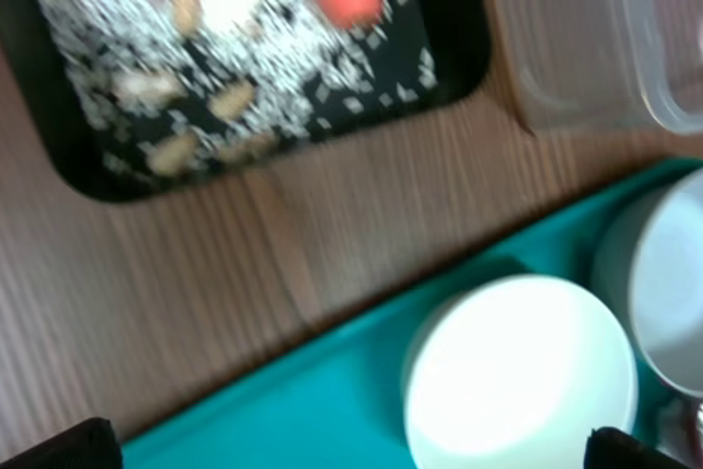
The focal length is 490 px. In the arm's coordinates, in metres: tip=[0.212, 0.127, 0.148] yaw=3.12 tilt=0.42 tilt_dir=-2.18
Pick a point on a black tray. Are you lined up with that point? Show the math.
Black tray: pixel (457, 24)
Where the gripper would land: (276, 304)
Error right in the picture ≈ 0.083 m
Error up in the picture ≈ 0.134 m
Picture right, in the arm's axes = (cos(yaw), sin(yaw)) = (cos(3.12), sin(3.12)) = (-1.000, 0.022)
Picture up, in the arm's axes = (-sin(yaw), cos(yaw)) = (-0.022, -1.000)
Move = error right × picture right + error up × picture up = 0.083 × (-1.000, 0.022) + 0.134 × (-0.022, -1.000) = (-0.086, -0.132) m
New position = tip + move = (0.212, 0.127) + (-0.086, -0.132) = (0.126, -0.005) m
Length of the move = √((-0.086)² + (-0.132)²) = 0.158 m
Lined up (within 0.02 m)? 0.158 ≥ 0.02, so no
